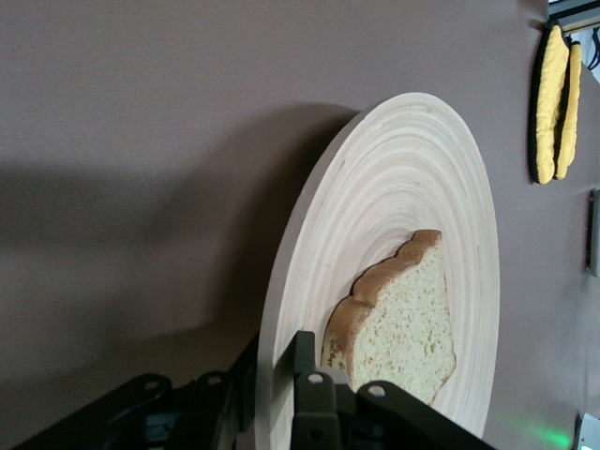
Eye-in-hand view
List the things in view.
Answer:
Bread slice, wooden plate, black gripper, yellow and black cloth item, table
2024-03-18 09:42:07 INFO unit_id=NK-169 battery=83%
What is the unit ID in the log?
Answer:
NK-169
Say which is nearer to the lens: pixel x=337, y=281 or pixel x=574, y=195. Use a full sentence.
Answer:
In the depth comparison of pixel x=337, y=281 and pixel x=574, y=195, the closer one is pixel x=337, y=281.
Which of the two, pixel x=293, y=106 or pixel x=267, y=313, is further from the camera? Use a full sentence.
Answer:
Of the pair pixel x=293, y=106 and pixel x=267, y=313, the one farther out is pixel x=293, y=106.
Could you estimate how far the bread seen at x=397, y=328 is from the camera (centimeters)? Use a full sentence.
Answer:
The bread seen at x=397, y=328 appears at a camera distance of 21.8 centimetres.
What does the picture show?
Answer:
A black gripper is at the edge of a round, pale wooden plate with a slice of bread on it, on a grey-brown surface.
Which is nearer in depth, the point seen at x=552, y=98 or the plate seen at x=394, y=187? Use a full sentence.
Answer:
Looking at the point seen at x=552, y=98 and the plate seen at x=394, y=187, the camera sits closer to the plate.
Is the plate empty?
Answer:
No, it has a slice of bread on it.
